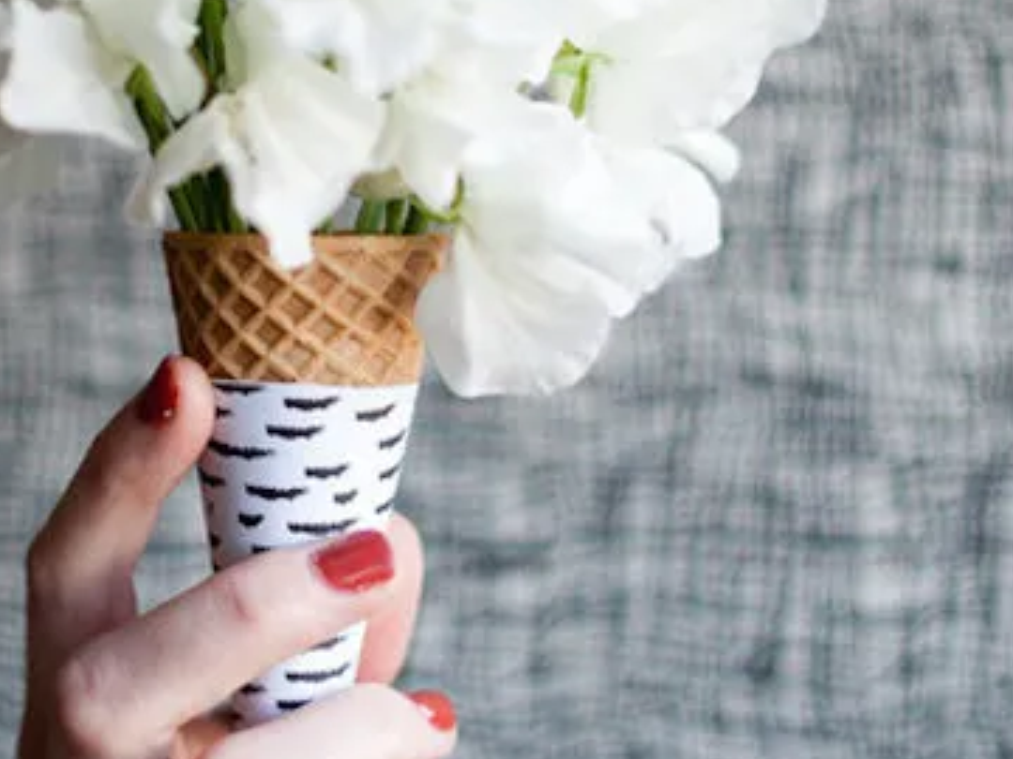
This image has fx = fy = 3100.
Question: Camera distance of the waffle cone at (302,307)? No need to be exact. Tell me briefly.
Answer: 55 cm, roughly.

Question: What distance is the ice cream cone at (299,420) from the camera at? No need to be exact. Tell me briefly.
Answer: About 56 cm from the camera.

